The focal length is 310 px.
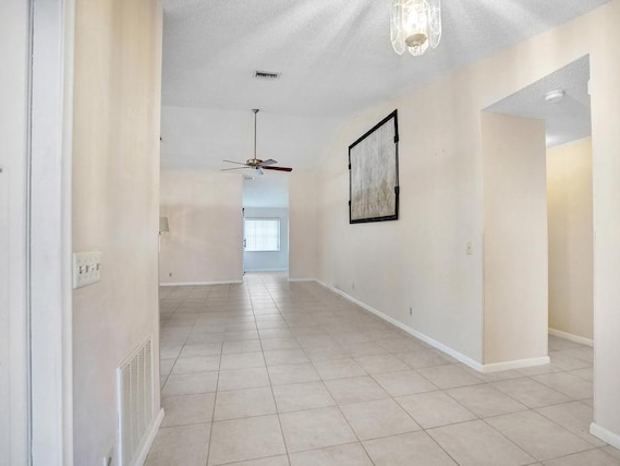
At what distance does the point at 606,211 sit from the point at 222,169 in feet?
23.5

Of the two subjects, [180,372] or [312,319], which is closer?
[180,372]

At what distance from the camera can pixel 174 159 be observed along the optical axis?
23.6 feet

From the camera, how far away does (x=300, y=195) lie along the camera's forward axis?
835cm

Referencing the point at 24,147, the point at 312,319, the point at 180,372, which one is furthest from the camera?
the point at 312,319

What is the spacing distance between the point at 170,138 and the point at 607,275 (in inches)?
255

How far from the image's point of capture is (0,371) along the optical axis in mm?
883

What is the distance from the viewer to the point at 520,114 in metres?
2.80

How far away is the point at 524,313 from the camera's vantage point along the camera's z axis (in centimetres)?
283

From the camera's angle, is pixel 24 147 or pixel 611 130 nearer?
pixel 24 147

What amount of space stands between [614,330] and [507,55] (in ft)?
7.04

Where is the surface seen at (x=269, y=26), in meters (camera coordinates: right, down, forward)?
(-0.32, -1.64, 2.48)

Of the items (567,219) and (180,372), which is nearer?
(180,372)

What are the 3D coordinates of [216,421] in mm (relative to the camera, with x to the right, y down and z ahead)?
(-606, 1222, 2025)

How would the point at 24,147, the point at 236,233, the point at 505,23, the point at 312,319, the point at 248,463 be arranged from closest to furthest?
the point at 24,147 < the point at 248,463 < the point at 505,23 < the point at 312,319 < the point at 236,233

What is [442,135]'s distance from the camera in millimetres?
3189

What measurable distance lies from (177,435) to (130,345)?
75 cm

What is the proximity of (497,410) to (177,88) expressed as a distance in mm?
4350

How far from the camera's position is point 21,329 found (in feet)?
3.09

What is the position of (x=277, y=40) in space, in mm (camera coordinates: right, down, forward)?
(-278, -1643, 2664)

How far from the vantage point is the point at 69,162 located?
1.00 m

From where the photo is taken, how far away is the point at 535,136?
2.88 m

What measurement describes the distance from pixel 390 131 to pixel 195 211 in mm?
5512
